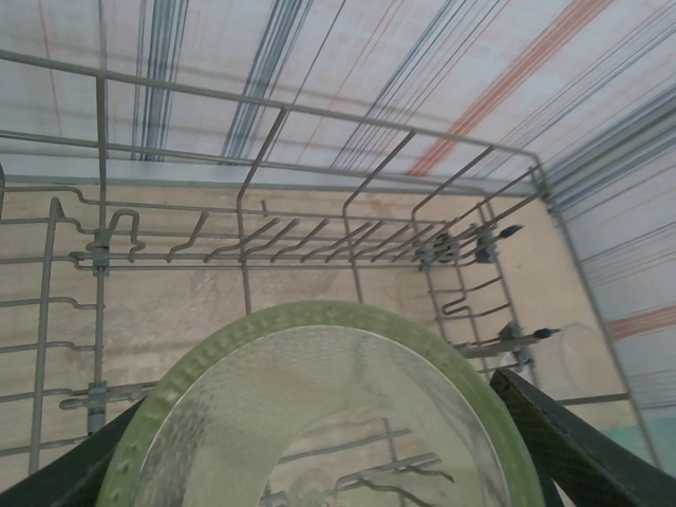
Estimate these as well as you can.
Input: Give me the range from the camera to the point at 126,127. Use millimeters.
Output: 372 millimeters
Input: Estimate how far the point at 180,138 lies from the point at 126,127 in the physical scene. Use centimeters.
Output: 4.9 centimeters
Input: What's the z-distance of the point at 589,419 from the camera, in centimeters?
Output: 51.2 centimeters
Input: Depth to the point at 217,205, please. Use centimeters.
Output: 40.7 centimeters
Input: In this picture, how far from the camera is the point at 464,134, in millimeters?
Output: 524 millimeters
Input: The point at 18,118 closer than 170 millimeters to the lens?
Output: No
